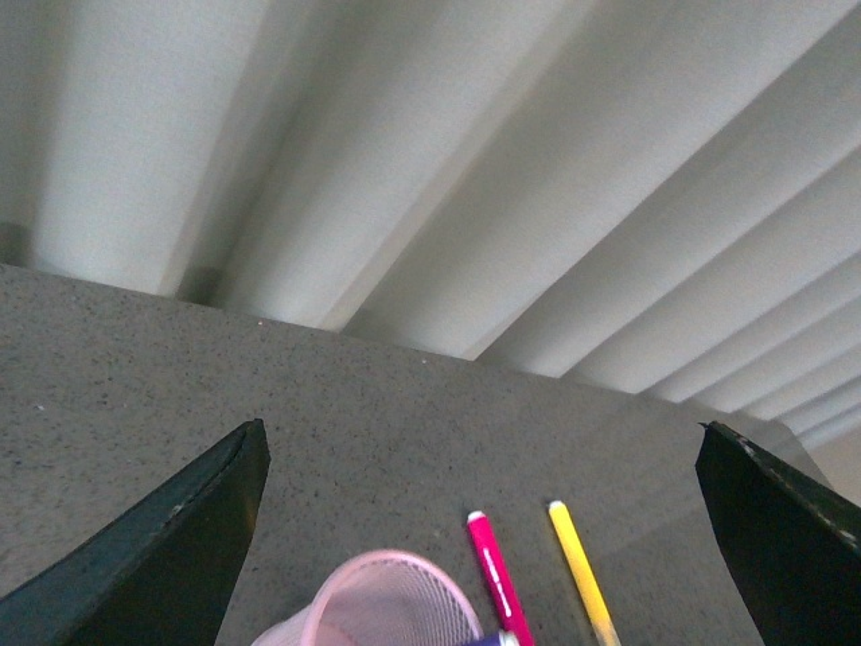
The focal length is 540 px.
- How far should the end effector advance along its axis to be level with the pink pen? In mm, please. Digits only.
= 144
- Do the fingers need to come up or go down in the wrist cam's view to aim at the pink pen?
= down
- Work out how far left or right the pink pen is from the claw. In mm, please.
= right by 46
